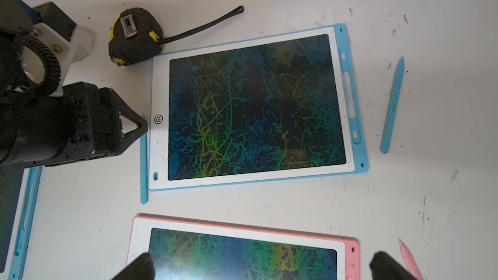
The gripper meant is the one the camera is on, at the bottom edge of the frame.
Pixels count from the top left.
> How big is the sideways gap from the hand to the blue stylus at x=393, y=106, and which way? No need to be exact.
It's 16 cm to the right.
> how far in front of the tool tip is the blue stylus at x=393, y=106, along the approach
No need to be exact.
I'd say 20 cm.
